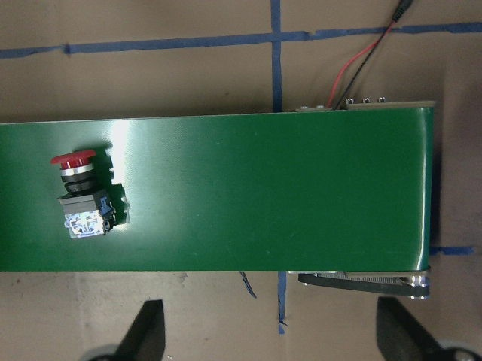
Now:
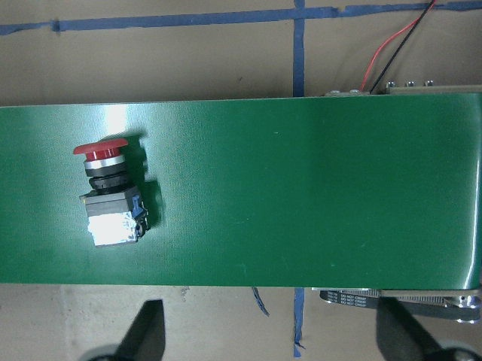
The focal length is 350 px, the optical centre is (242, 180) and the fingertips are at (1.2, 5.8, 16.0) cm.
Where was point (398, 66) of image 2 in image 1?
[361, 82]
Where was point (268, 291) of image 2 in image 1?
[255, 277]
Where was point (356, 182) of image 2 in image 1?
[320, 182]
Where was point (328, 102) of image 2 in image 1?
[296, 117]
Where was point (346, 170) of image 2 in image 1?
[311, 173]
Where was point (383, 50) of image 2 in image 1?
[348, 68]
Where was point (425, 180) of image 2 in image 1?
[378, 180]
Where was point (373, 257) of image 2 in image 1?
[338, 245]
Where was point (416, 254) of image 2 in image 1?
[373, 241]
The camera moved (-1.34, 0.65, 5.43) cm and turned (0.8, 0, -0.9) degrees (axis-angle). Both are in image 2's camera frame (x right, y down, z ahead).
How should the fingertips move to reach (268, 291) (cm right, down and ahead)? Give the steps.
Match in image 1: (255, 277)
Lens distortion: small
Corrected for the turn = (255, 277) rotated by (-0.8, 0, 0.9) degrees = (253, 282)
Shift in x = 253 − 268 = -15 px
Pixels from centre = 253 − 242 = 11 px
Depth = (focal length × move right − pixels from centre × move ahead) ÷ shift = (350 × (-1.34) − 11 × 5.43) ÷ (-15) = (-469 − 59.73) ÷ (-15) = -528.73 ÷ (-15) = 35.2 cm
Right of the camera = (x − centre x) × depth ÷ focal length = (268 − 242) × 35.2 ÷ 350 = 2.6 cm
Down from the camera = (y − centre y) × depth ÷ focal length = (291 − 180) × 35.2 ÷ 350 = 11.2 cm
From the fingertips = (right, down, depth) − fingertips = (2.6, 11.2, 35.2) − (1.2, 5.8, 16.0) = (1.4, 5.4, 19.2) cm
Between the fingers? no
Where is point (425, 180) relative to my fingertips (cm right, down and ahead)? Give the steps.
Match in image 1: (378, 180)
Lens distortion: small
Corrected for the turn = (378, 180) rotated by (-0.8, 0, 0.9) degrees = (378, 187)
Shift in x = 378 − 425 = -47 px
Pixels from centre = 378 − 242 = 136 px
Depth = (focal length × move right − pixels from centre × move ahead) ÷ shift = (350 × (-1.34) − 136 × 5.43) ÷ (-47) = (-469 − 738.48) ÷ (-47) = -1207.48 ÷ (-47) = 25.7 cm
Right of the camera = (x − centre x) × depth ÷ focal length = (425 − 242) × 25.7 ÷ 350 = 13.4 cm
Down from the camera = (y − centre y) × depth ÷ focal length = (180 − 180) × 25.7 ÷ 350 = 0.0 cm
From the fingertips = (right, down, depth) − fingertips = (13.4, 0.0, 25.7) − (1.2, 5.8, 16.0) = (12.2, -5.8, 9.7) cm
Between the fingers? no
